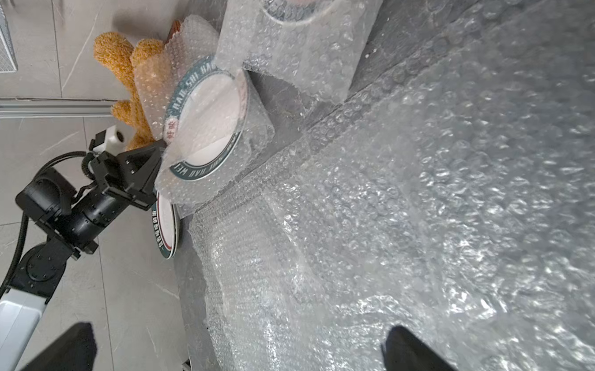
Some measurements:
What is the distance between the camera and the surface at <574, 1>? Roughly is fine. 7 inches
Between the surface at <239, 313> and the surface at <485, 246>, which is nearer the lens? the surface at <485, 246>
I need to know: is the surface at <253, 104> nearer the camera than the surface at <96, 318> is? yes
